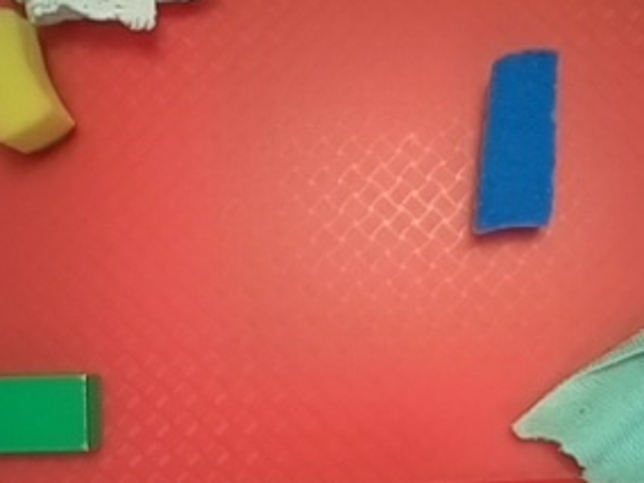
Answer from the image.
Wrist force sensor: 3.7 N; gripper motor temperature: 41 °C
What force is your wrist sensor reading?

My wrist force sensor is reading 3.7 N.

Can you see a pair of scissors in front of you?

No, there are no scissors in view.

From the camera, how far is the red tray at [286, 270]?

13 in

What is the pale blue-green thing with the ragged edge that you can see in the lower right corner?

It looks like a torn piece of thin, cloth-like material.

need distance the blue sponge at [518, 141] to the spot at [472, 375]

4 in

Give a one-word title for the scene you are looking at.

Scraps

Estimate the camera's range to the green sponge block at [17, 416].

12 in

